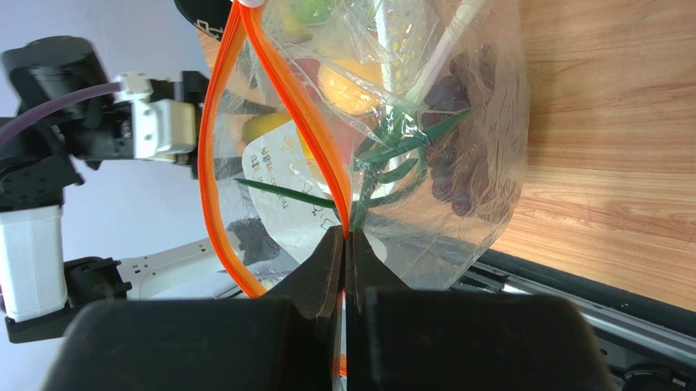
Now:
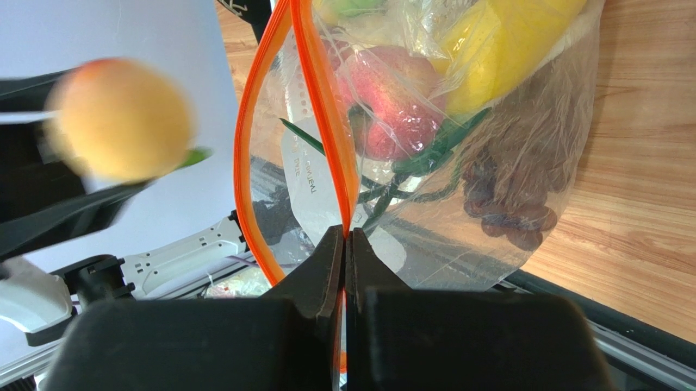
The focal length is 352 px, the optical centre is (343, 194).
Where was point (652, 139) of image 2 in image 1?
[613, 107]
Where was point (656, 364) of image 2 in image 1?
[653, 335]
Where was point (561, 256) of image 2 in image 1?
[546, 236]
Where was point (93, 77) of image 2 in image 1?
moved
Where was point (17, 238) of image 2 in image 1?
moved
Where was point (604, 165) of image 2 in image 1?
[572, 139]
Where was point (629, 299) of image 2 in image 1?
[617, 271]
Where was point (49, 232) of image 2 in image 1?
moved
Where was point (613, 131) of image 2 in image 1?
[575, 104]
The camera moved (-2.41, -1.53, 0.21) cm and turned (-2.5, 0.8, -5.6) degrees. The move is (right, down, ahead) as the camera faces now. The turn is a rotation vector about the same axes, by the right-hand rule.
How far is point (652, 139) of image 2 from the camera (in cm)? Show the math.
Same point in image 1: (613, 107)
Lens distortion: small
With the camera's turn undone = (613, 107) rotated by (2.5, -0.8, 5.6) degrees = (616, 118)
Shift in x = 616 - 652 = -36 px
Pixels from centre = 616 - 343 = 273 px
Depth = (focal length × move right - pixels from centre × move ahead) / shift = (352 × (-2.41) - 273 × 0.21) / (-36) = (-848.32 - 57.33) / (-36) = -905.65 / (-36) = 25.2 cm
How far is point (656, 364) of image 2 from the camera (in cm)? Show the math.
Same point in image 1: (653, 335)
Lens distortion: small
With the camera's turn undone = (653, 335) rotated by (2.5, -0.8, 5.6) degrees = (625, 344)
Shift in x = 625 - 656 = -31 px
Pixels from centre = 625 - 343 = 282 px
Depth = (focal length × move right - pixels from centre × move ahead) / shift = (352 × (-2.41) - 282 × 0.21) / (-31) = (-848.32 - 59.22) / (-31) = -907.54 / (-31) = 29.3 cm
